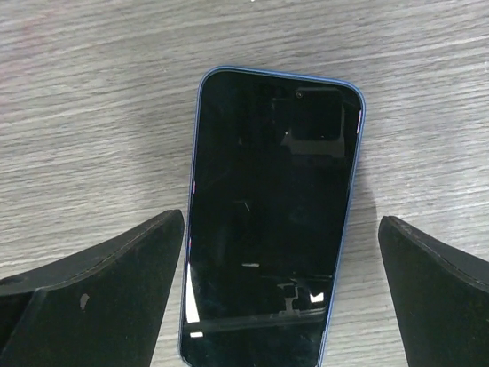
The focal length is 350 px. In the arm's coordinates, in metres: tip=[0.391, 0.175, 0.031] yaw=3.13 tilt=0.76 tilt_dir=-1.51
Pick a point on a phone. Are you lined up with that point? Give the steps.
Phone: at (277, 143)
Spot straight below the gripper: (280, 221)
Error right in the picture ≈ -0.001 m
Error up in the picture ≈ 0.034 m
Picture right, in the arm's axes = (cos(yaw), sin(yaw)) = (cos(3.13), sin(3.13)) = (-1.000, 0.012)
Picture up, in the arm's axes = (-sin(yaw), cos(yaw)) = (-0.012, -1.000)
Move = error right · picture right + error up · picture up = -0.001 · (-1.000, 0.012) + 0.034 · (-0.012, -1.000) = (0.001, -0.034) m
New position = tip + move = (0.391, 0.175) + (0.001, -0.034) = (0.392, 0.141) m
Distance to move = √(0.001² + (-0.034)²) = 0.034 m
Lined up (within 0.02 m)? 0.034 ≥ 0.02, so no
